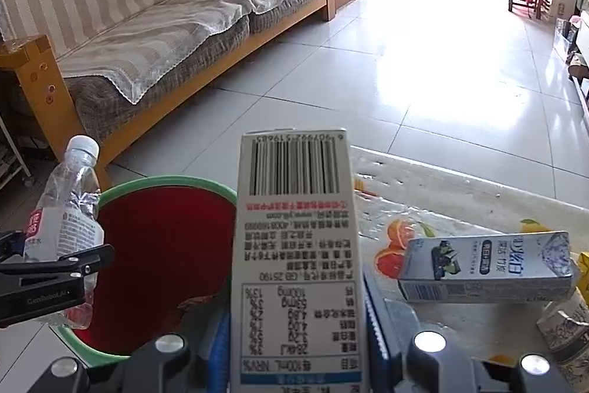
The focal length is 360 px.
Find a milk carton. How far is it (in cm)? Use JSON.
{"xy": [297, 303], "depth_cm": 9.0}
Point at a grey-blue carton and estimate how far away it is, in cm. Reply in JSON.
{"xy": [484, 268], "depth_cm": 25.4}
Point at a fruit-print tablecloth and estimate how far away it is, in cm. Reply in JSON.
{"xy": [473, 203], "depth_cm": 38.4}
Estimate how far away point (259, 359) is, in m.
0.083
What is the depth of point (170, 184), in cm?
41.7
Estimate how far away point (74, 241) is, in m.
0.225
